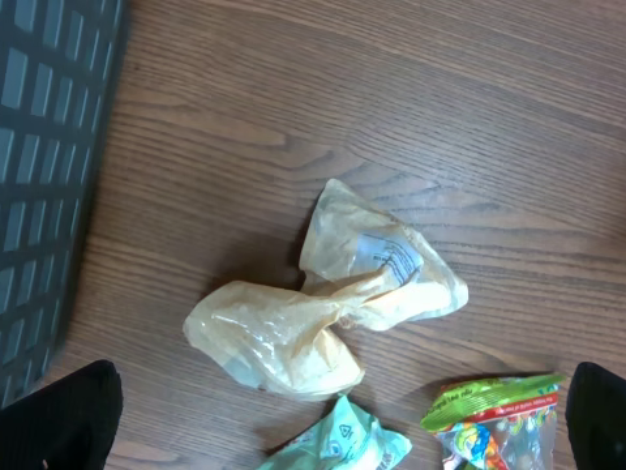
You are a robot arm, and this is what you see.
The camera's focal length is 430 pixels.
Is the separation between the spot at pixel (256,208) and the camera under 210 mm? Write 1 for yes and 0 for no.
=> 0
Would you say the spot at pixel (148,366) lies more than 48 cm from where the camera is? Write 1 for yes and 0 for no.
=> 0
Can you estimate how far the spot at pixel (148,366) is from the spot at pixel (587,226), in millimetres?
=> Somewhere around 392 mm.
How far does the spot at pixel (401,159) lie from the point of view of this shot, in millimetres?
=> Somewhere near 346 mm.
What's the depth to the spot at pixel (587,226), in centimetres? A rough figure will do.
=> I'd estimate 35 cm.
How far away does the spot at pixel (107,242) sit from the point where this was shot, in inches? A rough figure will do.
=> 14 in or so.
